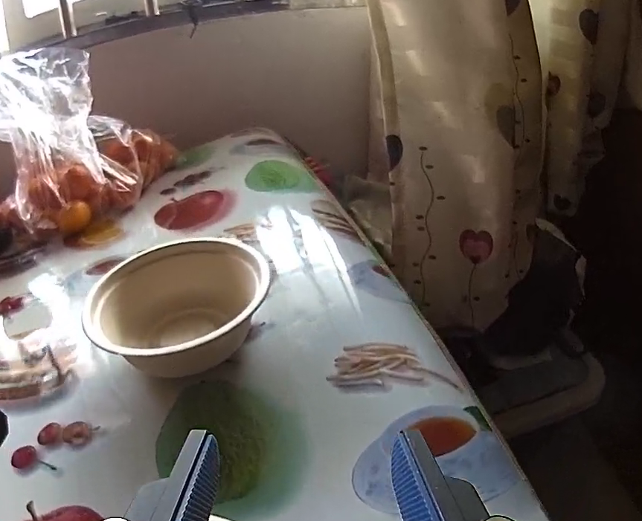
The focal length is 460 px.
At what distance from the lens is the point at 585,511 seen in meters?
0.740

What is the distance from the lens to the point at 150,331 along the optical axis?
0.324 metres

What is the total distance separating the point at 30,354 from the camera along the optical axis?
0.315 m

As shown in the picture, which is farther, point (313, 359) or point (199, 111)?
point (199, 111)

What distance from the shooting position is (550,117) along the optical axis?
0.749 metres

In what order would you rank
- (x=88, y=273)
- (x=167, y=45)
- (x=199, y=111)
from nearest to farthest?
1. (x=88, y=273)
2. (x=167, y=45)
3. (x=199, y=111)

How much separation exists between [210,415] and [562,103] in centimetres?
77.5

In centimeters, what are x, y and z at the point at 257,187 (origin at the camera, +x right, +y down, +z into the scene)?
(-7.2, -8.4, 51.3)

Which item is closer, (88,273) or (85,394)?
(85,394)

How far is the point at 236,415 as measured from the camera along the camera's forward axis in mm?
264

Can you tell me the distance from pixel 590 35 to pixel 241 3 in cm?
58.1

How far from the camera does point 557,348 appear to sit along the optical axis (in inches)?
28.45

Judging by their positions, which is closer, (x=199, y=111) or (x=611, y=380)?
(x=199, y=111)

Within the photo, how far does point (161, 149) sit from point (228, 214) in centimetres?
18.5

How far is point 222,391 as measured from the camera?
280 mm

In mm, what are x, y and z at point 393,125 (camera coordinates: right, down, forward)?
(87, -163, 528)

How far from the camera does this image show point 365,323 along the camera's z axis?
0.320 meters

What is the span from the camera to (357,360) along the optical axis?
0.292 m

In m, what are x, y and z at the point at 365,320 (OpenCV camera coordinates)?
(0.032, 0.042, 0.322)

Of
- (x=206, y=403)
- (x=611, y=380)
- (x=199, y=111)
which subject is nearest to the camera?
(x=206, y=403)

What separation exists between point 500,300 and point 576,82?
17.77 inches

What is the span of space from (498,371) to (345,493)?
1.784ft

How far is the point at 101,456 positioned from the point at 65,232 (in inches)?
12.94
